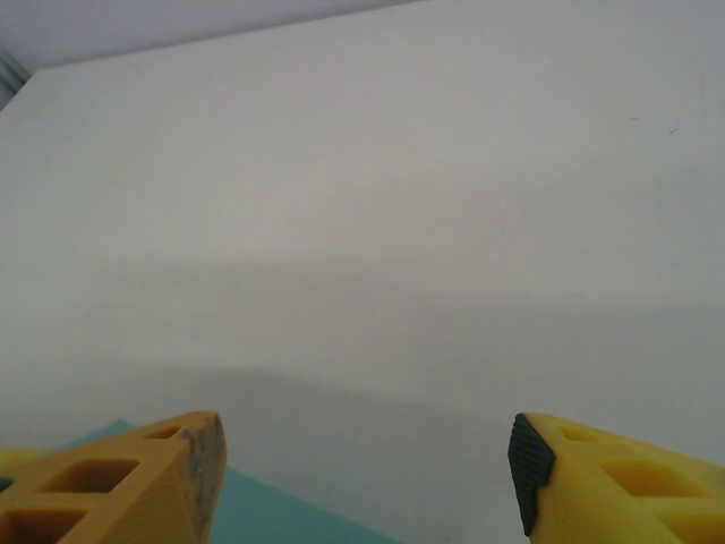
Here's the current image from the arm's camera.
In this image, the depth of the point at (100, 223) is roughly 43.9 cm.
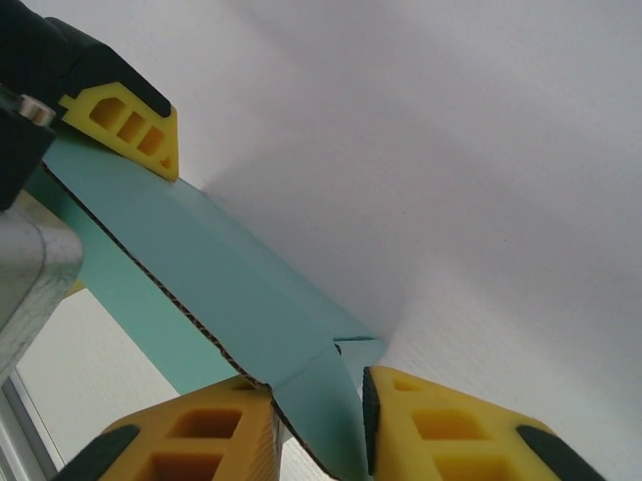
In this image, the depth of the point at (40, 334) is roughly 28.7 cm.
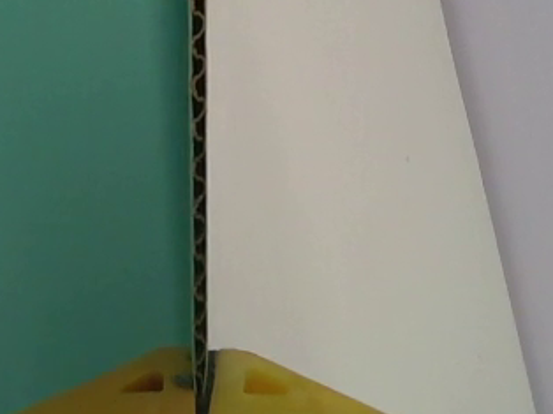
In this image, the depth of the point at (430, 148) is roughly 45.2 cm.
